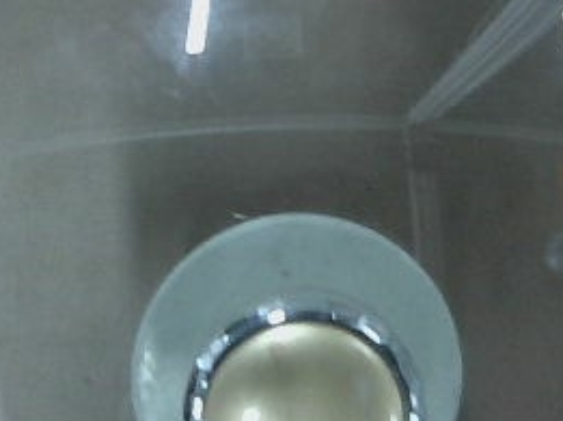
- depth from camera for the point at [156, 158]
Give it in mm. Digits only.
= 243
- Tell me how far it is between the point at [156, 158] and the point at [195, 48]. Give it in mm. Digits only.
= 28
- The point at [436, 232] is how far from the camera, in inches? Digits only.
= 9.7
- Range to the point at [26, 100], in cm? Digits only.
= 24.0
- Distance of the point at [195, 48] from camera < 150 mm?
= nope
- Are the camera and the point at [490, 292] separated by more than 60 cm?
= nope
